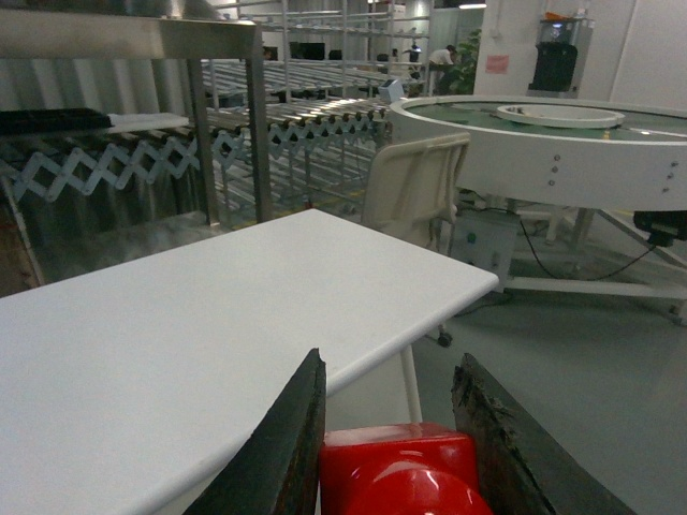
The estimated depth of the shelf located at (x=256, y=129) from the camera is 1223 mm.
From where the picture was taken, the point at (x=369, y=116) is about 2465 mm away.
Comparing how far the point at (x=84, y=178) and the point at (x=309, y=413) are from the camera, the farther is the point at (x=84, y=178).
